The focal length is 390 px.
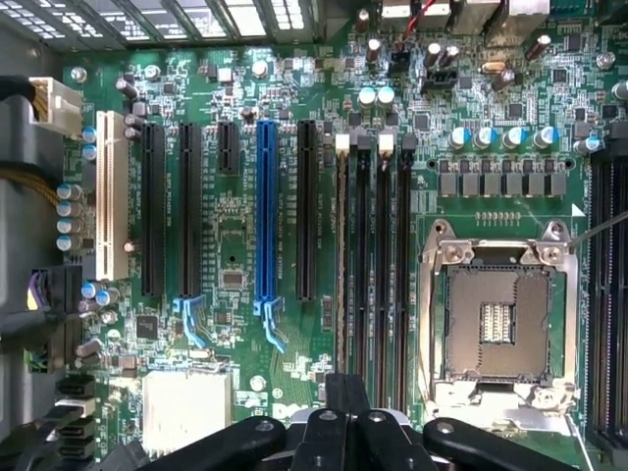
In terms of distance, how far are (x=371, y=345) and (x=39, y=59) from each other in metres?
0.231

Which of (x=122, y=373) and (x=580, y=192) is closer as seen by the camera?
(x=580, y=192)

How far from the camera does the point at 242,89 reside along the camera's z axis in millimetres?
203

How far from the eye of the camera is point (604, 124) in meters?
0.188

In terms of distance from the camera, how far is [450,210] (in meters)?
0.195

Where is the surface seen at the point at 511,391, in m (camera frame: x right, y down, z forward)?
(0.099, 0.075, 0.191)

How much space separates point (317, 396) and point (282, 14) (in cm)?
18.8

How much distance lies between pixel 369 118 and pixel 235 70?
0.248 feet

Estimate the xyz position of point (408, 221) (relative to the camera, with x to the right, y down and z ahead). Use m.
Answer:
(0.048, -0.010, 0.195)

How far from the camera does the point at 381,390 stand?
19.7 centimetres

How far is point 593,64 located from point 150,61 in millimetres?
227

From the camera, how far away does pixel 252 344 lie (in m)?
0.205

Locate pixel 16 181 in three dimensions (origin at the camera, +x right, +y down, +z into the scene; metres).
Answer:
(-0.146, -0.029, 0.187)

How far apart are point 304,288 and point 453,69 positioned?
0.129m

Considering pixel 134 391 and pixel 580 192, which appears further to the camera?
pixel 134 391

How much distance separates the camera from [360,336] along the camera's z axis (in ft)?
0.649

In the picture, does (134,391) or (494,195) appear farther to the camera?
(134,391)

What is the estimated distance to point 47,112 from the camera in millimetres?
186

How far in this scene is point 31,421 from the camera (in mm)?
204

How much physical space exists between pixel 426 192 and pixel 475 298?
59 mm

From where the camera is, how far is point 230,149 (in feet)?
0.639
